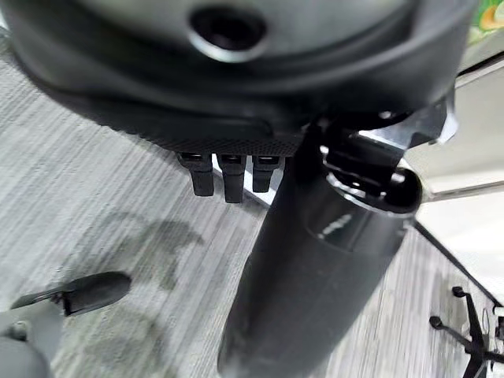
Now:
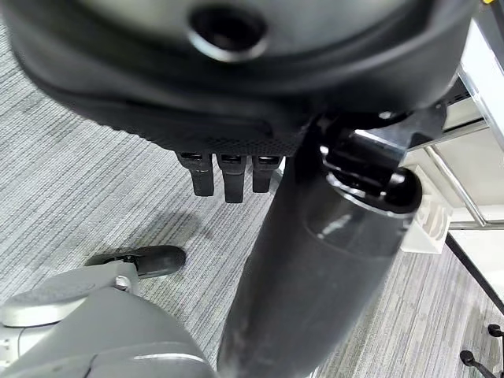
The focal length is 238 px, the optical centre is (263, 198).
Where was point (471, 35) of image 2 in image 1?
hidden
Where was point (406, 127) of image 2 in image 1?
on the gripper
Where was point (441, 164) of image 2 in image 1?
hidden
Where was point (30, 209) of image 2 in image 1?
out of view
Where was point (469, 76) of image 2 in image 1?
hidden
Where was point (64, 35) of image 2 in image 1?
on the gripper
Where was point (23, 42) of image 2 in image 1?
on the gripper
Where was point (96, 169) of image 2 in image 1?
[6, 201]
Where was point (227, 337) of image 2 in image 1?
on the gripper
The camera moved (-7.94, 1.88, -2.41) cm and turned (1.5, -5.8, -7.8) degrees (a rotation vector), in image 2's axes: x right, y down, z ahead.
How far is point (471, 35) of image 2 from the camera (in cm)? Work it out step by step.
Same point in image 1: hidden, so can't triangulate
Depth ≈ 27.9 cm
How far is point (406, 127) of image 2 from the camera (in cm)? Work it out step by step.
Same point in image 1: it moves with the camera, so can't triangulate
Depth ≈ 6.2 cm
